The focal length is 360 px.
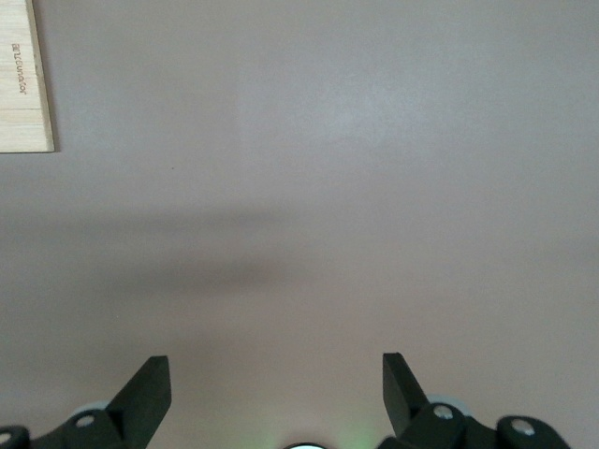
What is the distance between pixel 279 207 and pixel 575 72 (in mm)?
500

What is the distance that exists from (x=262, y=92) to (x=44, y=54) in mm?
333

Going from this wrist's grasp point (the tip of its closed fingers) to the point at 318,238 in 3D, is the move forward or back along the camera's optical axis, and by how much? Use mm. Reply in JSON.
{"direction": "forward", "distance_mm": 437}

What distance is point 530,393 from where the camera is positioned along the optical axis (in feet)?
2.151

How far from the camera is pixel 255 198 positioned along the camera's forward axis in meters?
0.588

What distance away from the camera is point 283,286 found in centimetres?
61.7

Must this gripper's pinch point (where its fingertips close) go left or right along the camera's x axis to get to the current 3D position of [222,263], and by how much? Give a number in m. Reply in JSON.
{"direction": "left", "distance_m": 0.123}

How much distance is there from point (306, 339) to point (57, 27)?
629mm

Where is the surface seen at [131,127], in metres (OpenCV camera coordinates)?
(-0.268, -0.155, 0.566)

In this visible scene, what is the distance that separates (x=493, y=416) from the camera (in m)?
0.666

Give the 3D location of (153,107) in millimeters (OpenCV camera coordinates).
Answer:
(-230, -185, 560)

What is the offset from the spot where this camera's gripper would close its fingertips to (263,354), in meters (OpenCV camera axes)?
(-0.057, 0.170, 0.479)

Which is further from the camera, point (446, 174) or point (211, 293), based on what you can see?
point (211, 293)

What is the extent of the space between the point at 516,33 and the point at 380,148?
0.261 m

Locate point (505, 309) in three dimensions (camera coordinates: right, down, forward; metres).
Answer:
(0.354, 0.145, 0.624)

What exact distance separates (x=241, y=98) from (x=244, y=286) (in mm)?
306

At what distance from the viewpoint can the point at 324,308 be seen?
2.049 ft

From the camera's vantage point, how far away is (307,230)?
0.598 m

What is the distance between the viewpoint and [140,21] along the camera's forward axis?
0.536 meters

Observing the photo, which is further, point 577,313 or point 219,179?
point 577,313

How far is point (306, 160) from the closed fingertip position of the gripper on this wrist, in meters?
0.444

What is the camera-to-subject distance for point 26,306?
2.046ft

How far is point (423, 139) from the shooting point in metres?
0.569

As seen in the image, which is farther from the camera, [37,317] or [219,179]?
[37,317]

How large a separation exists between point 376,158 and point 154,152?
1.157 feet
